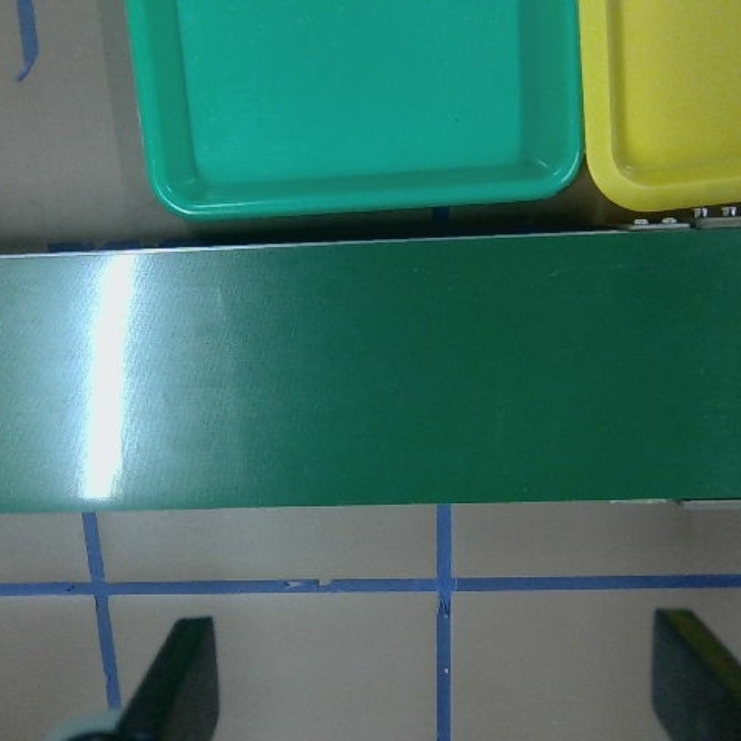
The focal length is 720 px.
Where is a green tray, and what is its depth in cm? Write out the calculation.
Position in the image: (286, 108)
Edge pixels: (141, 109), (579, 109)
Size in pixels = 579 − 141 = 438 px
Real size ≈ 24.9 cm
Depth = focal length × real size ÷ size in pixels = 720 × 24.9 ÷ 438 = 40.9 cm
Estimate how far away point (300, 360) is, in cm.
39.6
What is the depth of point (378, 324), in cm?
38.9
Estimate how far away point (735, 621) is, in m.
0.499
